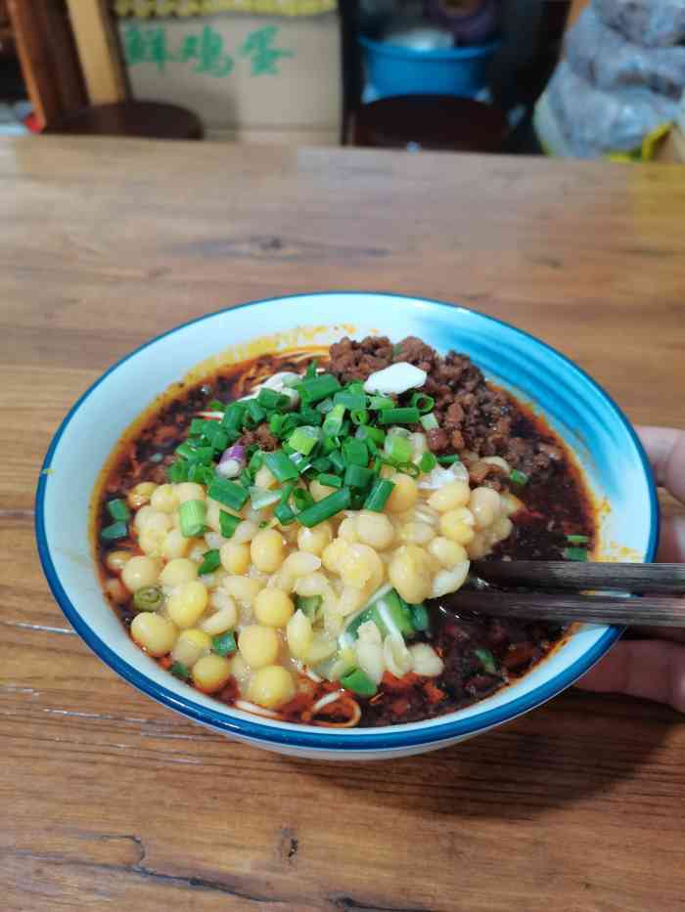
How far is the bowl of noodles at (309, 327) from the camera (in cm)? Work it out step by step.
Edges: (35, 525), (658, 525)
Actual size ≈ 21.2 cm
Size in the image = 658 - 35 = 623 px
Focal length ≈ 690 px
Depth = focal length × actual size / size in the image = 690 × 21.2 / 623 = 23.5 cm
